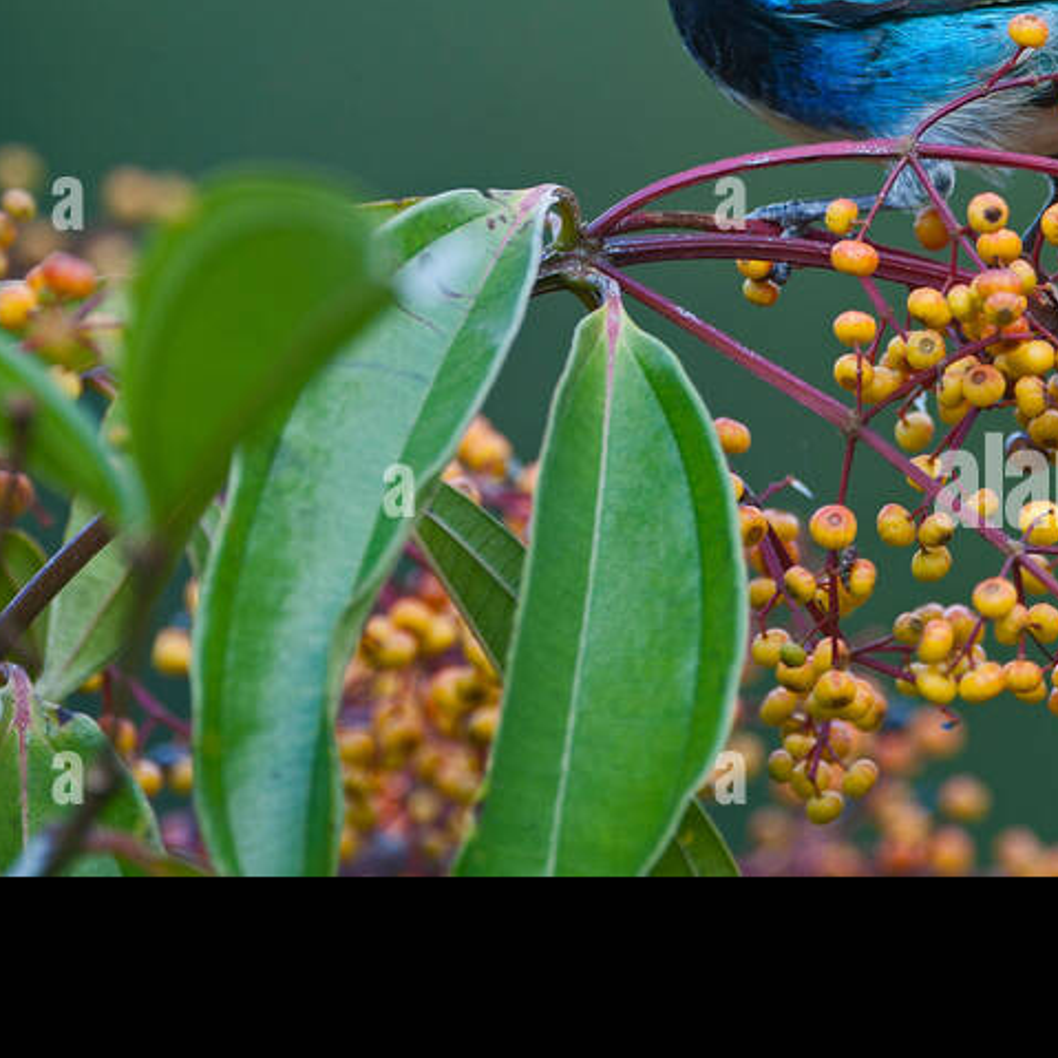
The camera is separated from the pointed green leaf at pixel (x=612, y=617) by 470 mm.
The estimated depth of the green leaf at pixel (x=343, y=524) from the camera is 461 mm.
Looking through the camera, the spot at (x=663, y=531) is about 479 mm away.
The distance of the pointed green leaf at pixel (x=612, y=617) from the green leaf at pixel (x=343, y=524) is about 36 mm.
Seen from the camera, the spot at (x=239, y=641) lies at a depth of 453 mm.
The depth of the spot at (x=184, y=350) is 398 mm.
